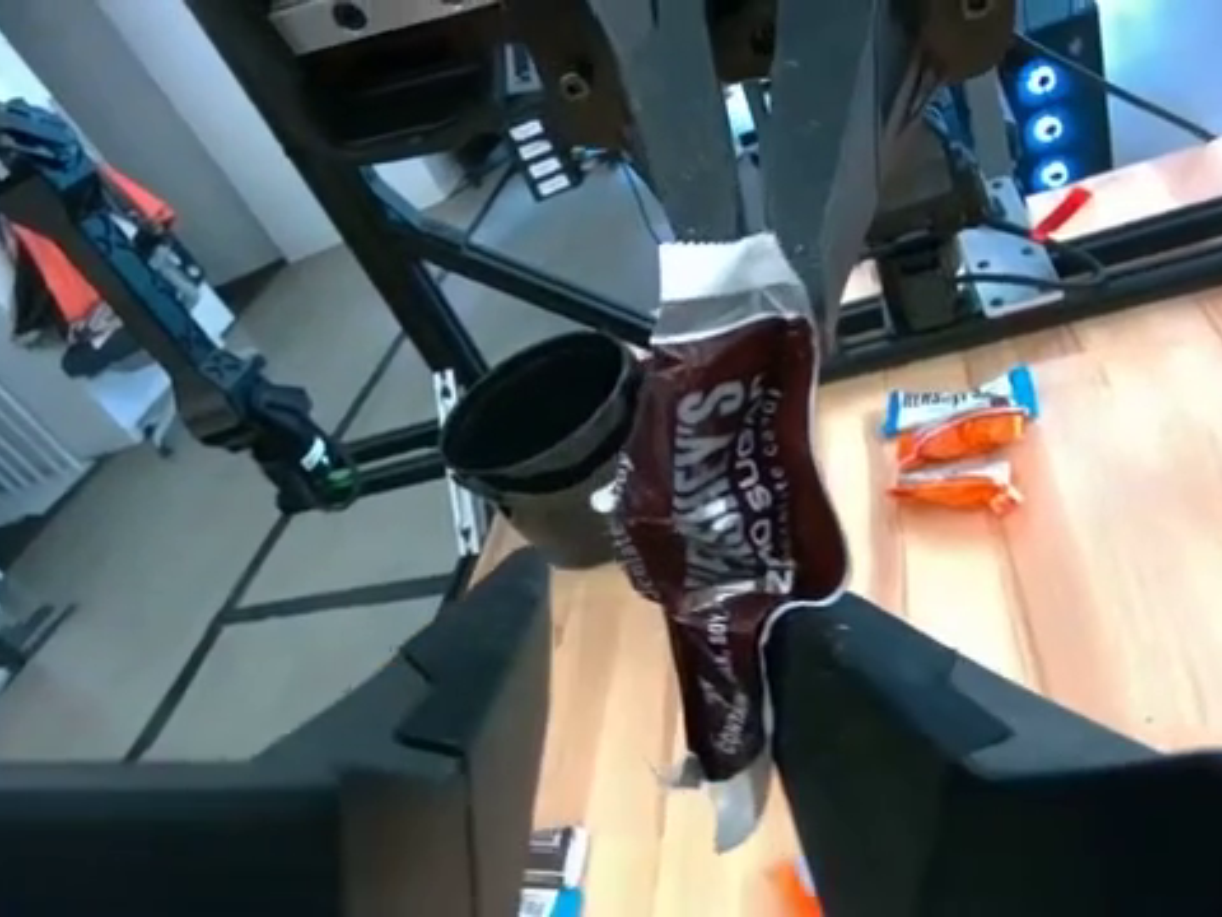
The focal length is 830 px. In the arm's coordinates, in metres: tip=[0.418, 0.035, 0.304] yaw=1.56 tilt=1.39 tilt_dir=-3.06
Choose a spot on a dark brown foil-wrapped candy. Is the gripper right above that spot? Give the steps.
Dark brown foil-wrapped candy: pixel (737, 520)
Where the gripper would land: (669, 593)
Error right in the picture ≈ 0.013 m
Error up in the picture ≈ -0.007 m (measured parallel to the ground, though from here the point appears above the landing spot)
Picture right, in the arm's axes = (cos(yaw), sin(yaw)) = (cos(1.56), sin(1.56)) = (0.011, 1.000)
Picture up, in the arm's axes = (-sin(yaw), cos(yaw)) = (-1.000, 0.011)
Move = error right · picture right + error up · picture up = 0.013 · (0.011, 1.000) + (-0.007) · (-1.000, 0.011) = (0.007, 0.013) m
New position = tip + move = (0.418, 0.035) + (0.007, 0.013) = (0.425, 0.048) m
Distance to move = √(0.007² + 0.013²) = 0.015 m
Lined up (within 0.02 m)? 0.015 < 0.02, so yes
